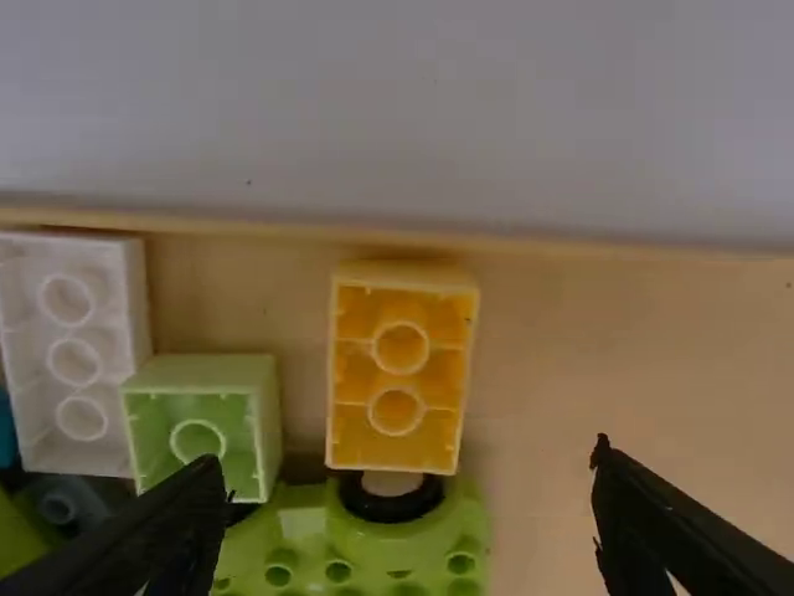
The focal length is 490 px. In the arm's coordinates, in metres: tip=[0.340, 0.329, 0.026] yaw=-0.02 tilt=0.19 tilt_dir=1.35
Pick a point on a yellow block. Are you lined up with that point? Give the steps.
Yellow block: at (403, 316)
Going straight down, the gripper lands at: (406, 421)
Error right in the picture ≈ 0.000 m
Error up in the picture ≈ 0.026 m
Picture right, in the arm's axes = (cos(yaw), sin(yaw)) = (cos(-0.02), sin(-0.02)) = (1.000, -0.020)
Picture up, in the arm's axes = (-sin(yaw), cos(yaw)) = (0.020, 1.000)
Move = error right × picture right + error up × picture up = 0.000 × (1.000, -0.020) + 0.026 × (0.020, 1.000) = (0.001, 0.026) m
Goal = tip + move = (0.340, 0.329) + (0.001, 0.026) = (0.341, 0.355) m
Length of the move = √(0.001² + 0.026²) = 0.026 m
Lined up (within 0.02 m)? 0.026 ≥ 0.02, so no
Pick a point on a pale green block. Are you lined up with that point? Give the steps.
Pale green block: at (191, 404)
Going straight down, the gripper lands at: (406, 421)
Error right in the picture ≈ -0.052 m
Error up in the picture ≈ 0.003 m
Picture right, in the arm's axes = (cos(yaw), sin(yaw)) = (cos(-0.02), sin(-0.02)) = (1.000, -0.020)
Picture up, in the arm's axes = (-sin(yaw), cos(yaw)) = (0.020, 1.000)
Move = error right × picture right + error up × picture up = -0.052 × (1.000, -0.020) + 0.003 × (0.020, 1.000) = (-0.052, 0.004) m
Goal = tip + move = (0.340, 0.329) + (-0.052, 0.004) = (0.288, 0.333) m
Length of the move = √((-0.052)² + 0.004²) = 0.052 m
Lined up (within 0.02 m)? 0.052 ≥ 0.02, so no
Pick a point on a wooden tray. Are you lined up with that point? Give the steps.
Wooden tray: at (660, 348)
Going straight down, the gripper lands at: (406, 421)
Error right in the picture ≈ 0.073 m
Error up in the picture ≈ 0.009 m
Picture right, in the arm's axes = (cos(yaw), sin(yaw)) = (cos(-0.02), sin(-0.02)) = (1.000, -0.020)
Picture up, in the arm's axes = (-sin(yaw), cos(yaw)) = (0.020, 1.000)
Move = error right × picture right + error up × picture up = 0.073 × (1.000, -0.020) + 0.009 × (0.020, 1.000) = (0.073, 0.008) m
Goal = tip + move = (0.340, 0.329) + (0.073, 0.008) = (0.413, 0.337) m
Length of the move = √(0.073² + 0.008²) = 0.073 m
Lined up (within 0.02 m)? 0.073 ≥ 0.02, so no
